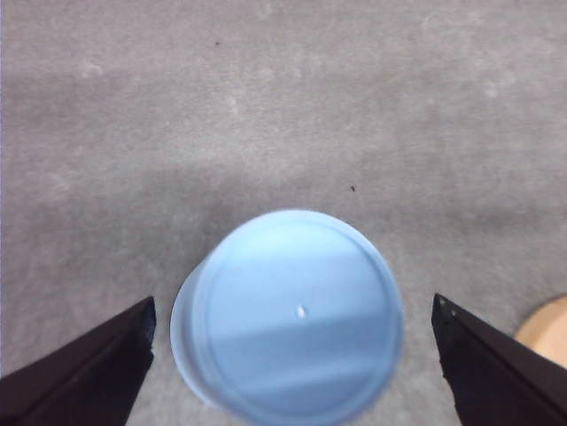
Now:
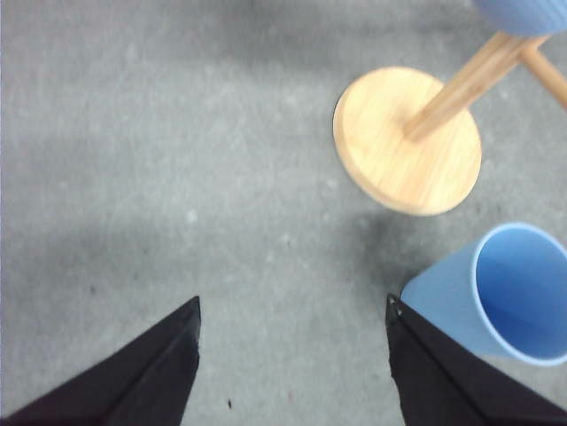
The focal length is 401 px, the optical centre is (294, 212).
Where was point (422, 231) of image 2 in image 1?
out of view
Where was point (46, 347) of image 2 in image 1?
out of view
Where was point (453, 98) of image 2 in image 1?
out of view
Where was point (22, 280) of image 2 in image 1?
out of view
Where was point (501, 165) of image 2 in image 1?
out of view
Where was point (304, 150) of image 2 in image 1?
out of view
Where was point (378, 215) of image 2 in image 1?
out of view
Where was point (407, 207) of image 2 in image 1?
out of view
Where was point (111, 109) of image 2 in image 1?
out of view
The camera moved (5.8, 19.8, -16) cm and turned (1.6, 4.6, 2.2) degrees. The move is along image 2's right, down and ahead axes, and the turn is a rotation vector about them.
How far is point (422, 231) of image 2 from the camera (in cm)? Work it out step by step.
Match in image 1: out of view, so can't triangulate
Depth by eye ≈ 36.9 cm
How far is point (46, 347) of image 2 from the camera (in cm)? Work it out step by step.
Match in image 1: out of view, so can't triangulate
Depth by eye ≈ 26.7 cm
